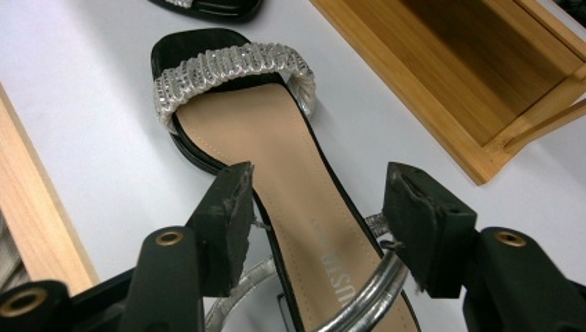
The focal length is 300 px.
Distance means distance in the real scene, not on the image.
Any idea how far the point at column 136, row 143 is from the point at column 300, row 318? 14.8 centimeters.
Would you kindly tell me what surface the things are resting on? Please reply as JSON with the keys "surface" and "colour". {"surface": "smooth, flat surface", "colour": "white"}
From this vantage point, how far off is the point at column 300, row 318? 12.6 centimeters.
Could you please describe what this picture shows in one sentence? A black gripper's two jaws are positioned around a sandal with a tan insole and sparkly silver straps, with a wooden rack or box nearby and part of another shoe at the top edge.
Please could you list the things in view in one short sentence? There is a silver-strapped sandal, part of another dark shoe, a wooden box-like object, a strip of light wood and the black jaws of a gripper.
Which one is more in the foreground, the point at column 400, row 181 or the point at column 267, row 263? The point at column 400, row 181.
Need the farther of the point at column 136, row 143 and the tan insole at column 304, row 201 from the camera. The point at column 136, row 143.
